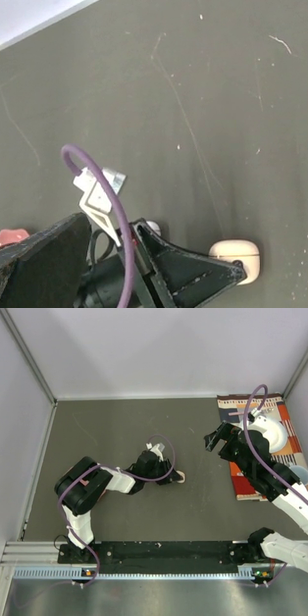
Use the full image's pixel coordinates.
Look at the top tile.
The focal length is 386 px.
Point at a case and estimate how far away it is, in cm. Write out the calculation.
Position in the image: (237, 250)
Edges: (223, 240), (258, 276)
Size in pixels = √((258 - 223)² + (276 - 240)²) = 50 px
Actual size ≈ 5.1 cm
Distance = focal length × actual size / size in pixels = 386 × 5.1 / 50 = 39.4 cm
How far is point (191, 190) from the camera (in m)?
0.476
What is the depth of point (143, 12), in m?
0.596
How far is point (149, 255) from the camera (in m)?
0.354
